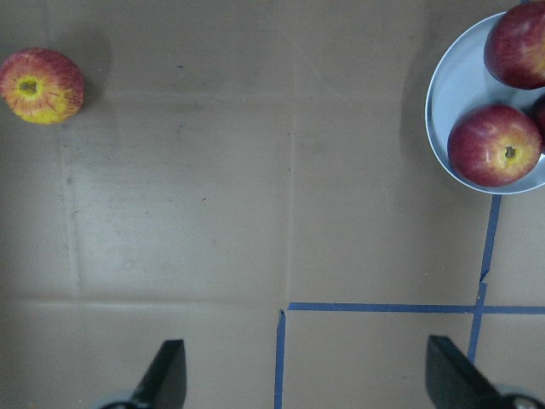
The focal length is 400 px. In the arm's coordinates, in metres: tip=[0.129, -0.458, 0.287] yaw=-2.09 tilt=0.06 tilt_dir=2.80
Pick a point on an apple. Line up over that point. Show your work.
Apple: at (40, 80)
Spot straight below the gripper: (284, 216)
Offset right in the image: about -0.219 m
Offset up in the image: about 0.141 m
Image right, in the arm's axes = (cos(yaw), sin(yaw)) = (cos(-2.09), sin(-2.09)) = (-0.496, -0.868)
Image up, in the arm's axes = (-sin(yaw), cos(yaw)) = (0.868, -0.496)
Move = offset right * image right + offset up * image up = -0.219 * (-0.496, -0.868) + 0.141 * (0.868, -0.496) = (0.231, 0.120) m
Goal = tip + move = (0.129, -0.458) + (0.231, 0.120) = (0.360, -0.338) m
Length of the move = sqrt(0.231^2 + 0.120^2) = 0.260 m
Lined up already (within 0.02 m)? 0.260 >= 0.02, so no
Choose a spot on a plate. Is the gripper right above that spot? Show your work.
Plate: at (462, 85)
Spot straight below the gripper: (284, 216)
Offset right in the image: about 0.186 m
Offset up in the image: about 0.136 m
Image right, in the arm's axes = (cos(yaw), sin(yaw)) = (cos(-2.09), sin(-2.09)) = (-0.496, -0.868)
Image up, in the arm's axes = (-sin(yaw), cos(yaw)) = (0.868, -0.496)
Move = offset right * image right + offset up * image up = 0.186 * (-0.496, -0.868) + 0.136 * (0.868, -0.496) = (0.026, -0.229) m
Goal = tip + move = (0.129, -0.458) + (0.026, -0.229) = (0.155, -0.687) m
Length of the move = sqrt(0.026^2 + (-0.229)^2) = 0.230 m
Lined up (within 0.02 m)? 0.230 >= 0.02, so no
